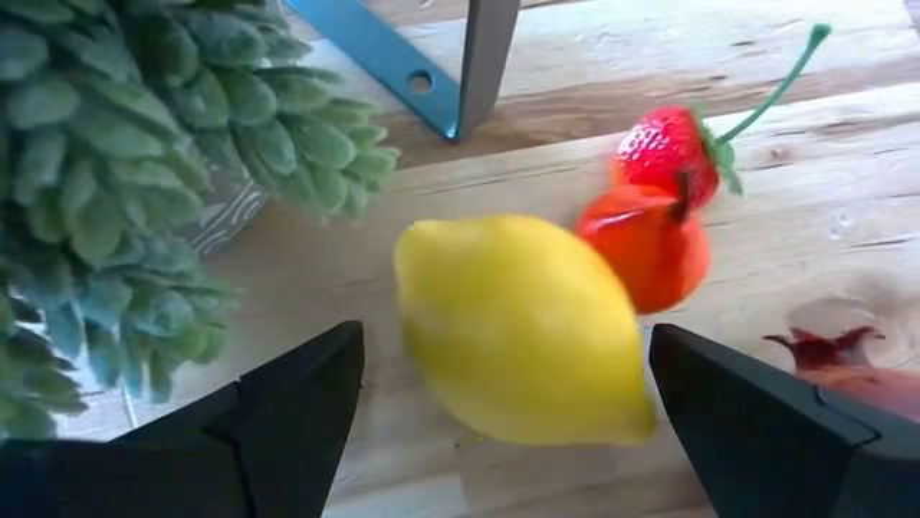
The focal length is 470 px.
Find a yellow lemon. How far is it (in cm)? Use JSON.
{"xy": [522, 335], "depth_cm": 8.9}
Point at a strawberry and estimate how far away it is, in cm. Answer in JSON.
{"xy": [669, 144], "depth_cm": 12.1}
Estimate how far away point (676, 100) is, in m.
0.139
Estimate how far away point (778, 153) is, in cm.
13.9
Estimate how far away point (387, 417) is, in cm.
12.0
